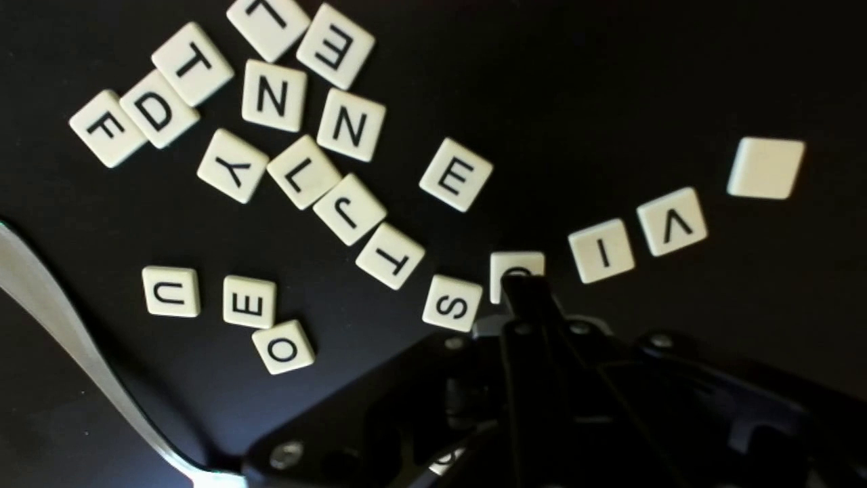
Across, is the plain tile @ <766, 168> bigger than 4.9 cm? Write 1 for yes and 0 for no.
0
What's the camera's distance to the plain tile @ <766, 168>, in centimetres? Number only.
16.2
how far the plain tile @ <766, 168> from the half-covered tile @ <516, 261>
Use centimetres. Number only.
8.6
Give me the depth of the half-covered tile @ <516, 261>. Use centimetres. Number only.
17.7
